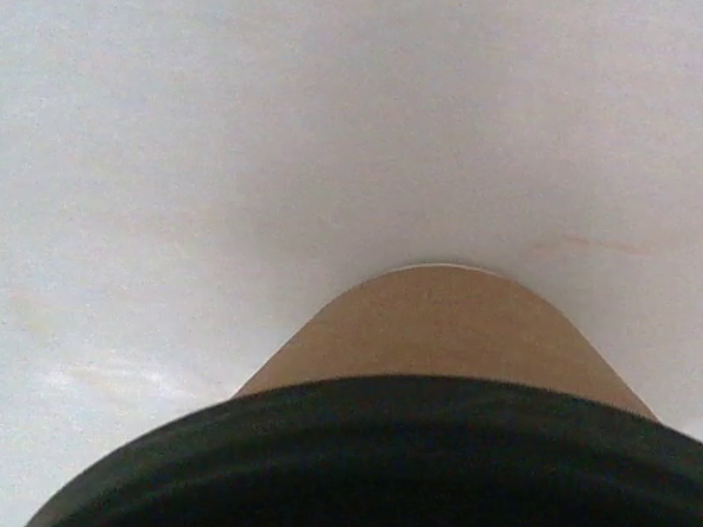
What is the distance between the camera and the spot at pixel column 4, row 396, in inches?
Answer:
6.1in
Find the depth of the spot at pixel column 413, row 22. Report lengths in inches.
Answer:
4.8in
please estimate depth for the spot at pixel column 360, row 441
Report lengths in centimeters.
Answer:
5.2cm
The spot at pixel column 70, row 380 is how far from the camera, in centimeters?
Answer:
15.2cm
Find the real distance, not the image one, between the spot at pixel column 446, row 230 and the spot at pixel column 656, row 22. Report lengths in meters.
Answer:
0.053m
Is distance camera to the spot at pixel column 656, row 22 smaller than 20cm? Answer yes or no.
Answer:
Yes
